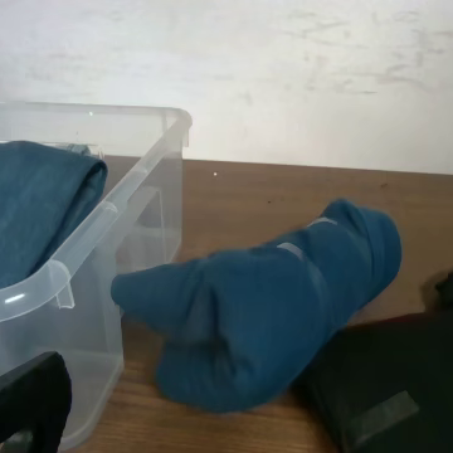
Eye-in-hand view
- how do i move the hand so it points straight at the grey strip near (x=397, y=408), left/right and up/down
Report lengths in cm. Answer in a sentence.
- You point straight at the grey strip near (x=397, y=408) after moving 7.0 cm right and 10.7 cm down.
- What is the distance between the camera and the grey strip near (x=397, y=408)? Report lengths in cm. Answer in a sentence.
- The camera is separated from the grey strip near (x=397, y=408) by 21.5 cm.
